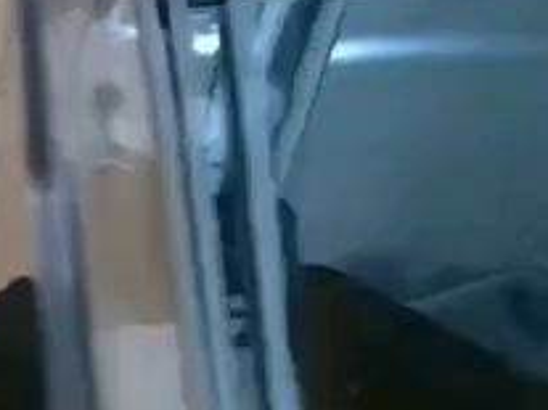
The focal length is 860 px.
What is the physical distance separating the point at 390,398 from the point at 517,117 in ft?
0.327

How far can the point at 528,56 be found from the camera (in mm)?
171

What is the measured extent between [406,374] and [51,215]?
0.376 feet

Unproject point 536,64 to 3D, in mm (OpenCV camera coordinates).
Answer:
(47, -26, 172)

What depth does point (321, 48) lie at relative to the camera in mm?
158

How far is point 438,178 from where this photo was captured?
168 mm

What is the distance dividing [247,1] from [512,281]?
7.3 cm

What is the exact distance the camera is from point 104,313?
0.183 m

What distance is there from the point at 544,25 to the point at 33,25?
0.331 ft

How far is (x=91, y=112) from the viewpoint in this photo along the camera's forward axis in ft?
0.590

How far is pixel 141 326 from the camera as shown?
0.184m

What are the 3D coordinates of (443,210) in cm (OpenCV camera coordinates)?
(3.0, 0.1, 16.9)

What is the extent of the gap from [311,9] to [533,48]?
0.143 ft

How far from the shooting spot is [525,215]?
6.90 inches

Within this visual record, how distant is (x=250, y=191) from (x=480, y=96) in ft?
0.157

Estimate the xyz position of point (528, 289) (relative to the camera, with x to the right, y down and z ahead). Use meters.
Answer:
(0.046, 0.016, 0.177)

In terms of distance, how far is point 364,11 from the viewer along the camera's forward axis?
0.525ft

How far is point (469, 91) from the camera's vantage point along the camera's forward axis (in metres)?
0.168
